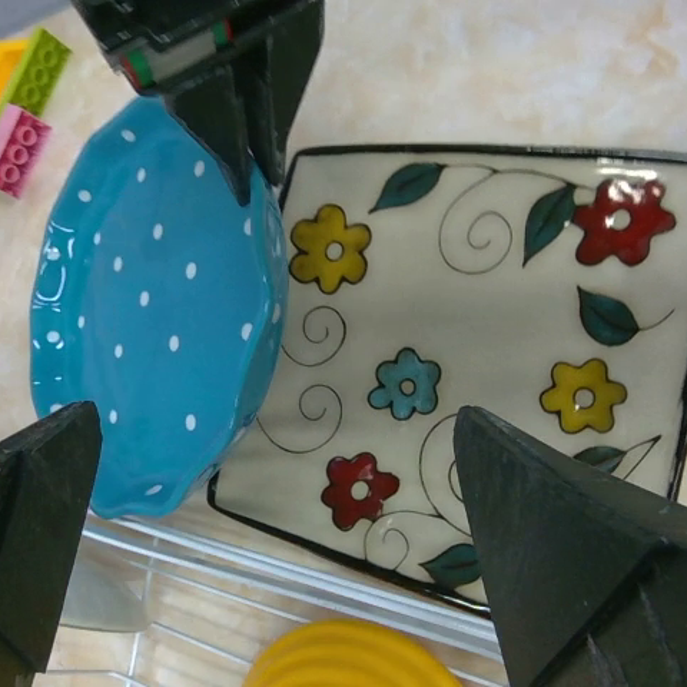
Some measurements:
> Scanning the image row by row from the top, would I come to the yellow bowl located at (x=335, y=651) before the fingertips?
no
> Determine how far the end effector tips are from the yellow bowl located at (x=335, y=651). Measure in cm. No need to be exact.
about 17 cm
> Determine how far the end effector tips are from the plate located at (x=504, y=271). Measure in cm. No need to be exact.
about 20 cm
